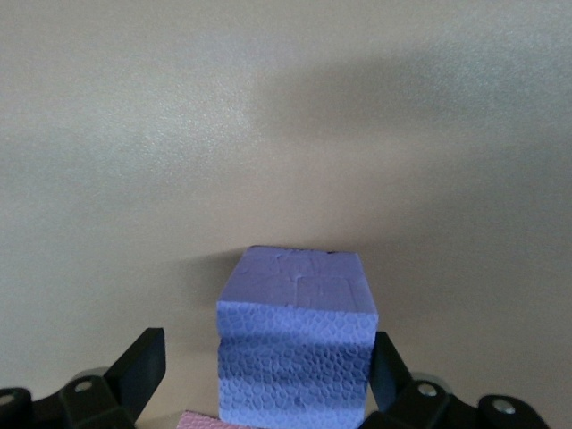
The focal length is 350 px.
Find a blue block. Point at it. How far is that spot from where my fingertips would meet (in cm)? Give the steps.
Where the fingertips would meet: pixel (267, 349), depth ≈ 16.4 cm
Blue block: pixel (297, 313), depth ≈ 12.8 cm
Forward = object depth - fingertip depth = 12.8 - 16.4 = -3.6 cm
Right of the fingertips ≈ 1.3 cm
Down from the fingertips ≈ -2.7 cm
Distance = sqrt(forward^2 + right^2 + down^2) = sqrt((-3.6)^2 + 1.3^2 + (-2.7)^2) = 4.7 cm
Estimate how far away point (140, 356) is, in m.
0.13
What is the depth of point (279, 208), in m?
0.18
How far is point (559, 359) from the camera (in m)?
0.19
